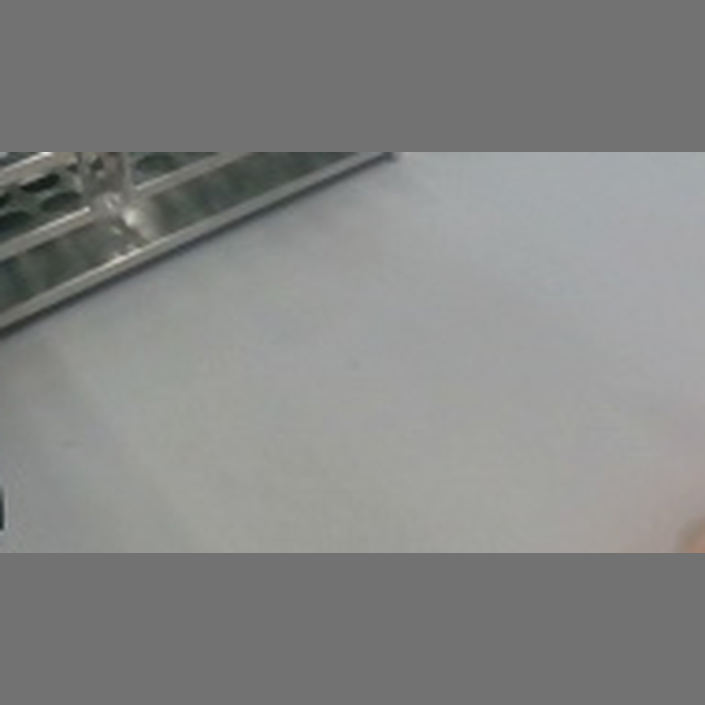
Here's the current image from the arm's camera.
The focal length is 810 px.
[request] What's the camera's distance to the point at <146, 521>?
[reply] 11 inches
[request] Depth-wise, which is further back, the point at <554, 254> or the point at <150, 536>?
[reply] the point at <554, 254>
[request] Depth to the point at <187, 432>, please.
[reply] 12 inches
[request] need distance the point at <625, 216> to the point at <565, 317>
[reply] 3 inches
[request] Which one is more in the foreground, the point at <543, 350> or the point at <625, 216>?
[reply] the point at <543, 350>
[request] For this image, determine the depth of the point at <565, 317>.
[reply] 13 inches
